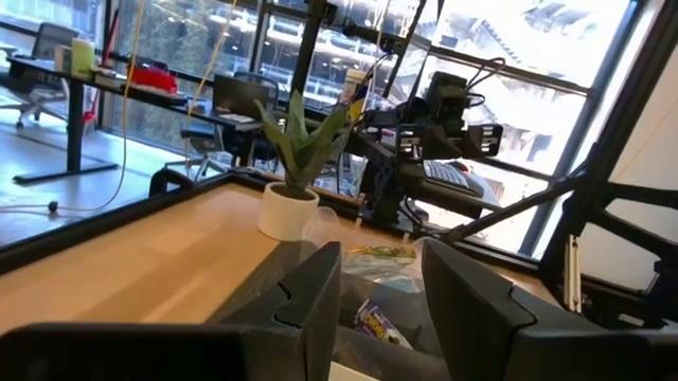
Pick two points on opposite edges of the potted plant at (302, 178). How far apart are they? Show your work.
Physical size ≈ 23.1 cm
Edges: (301, 96), (304, 224)
Size in pixels = sqrt((304 - 301)^2 + (224 - 96)^2) = 128 px
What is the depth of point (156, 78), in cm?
215.4
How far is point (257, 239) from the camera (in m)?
0.564
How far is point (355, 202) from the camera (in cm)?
84.1
